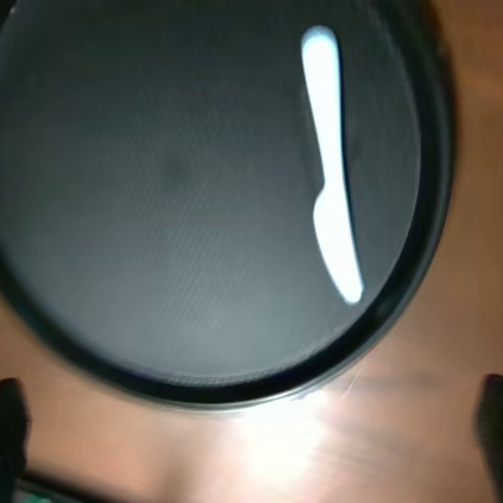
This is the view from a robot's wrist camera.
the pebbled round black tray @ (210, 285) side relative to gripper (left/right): left
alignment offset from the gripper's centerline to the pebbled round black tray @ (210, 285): left by 3.2 centimeters, down by 9.5 centimeters
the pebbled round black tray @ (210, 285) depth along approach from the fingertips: 22.6 centimeters
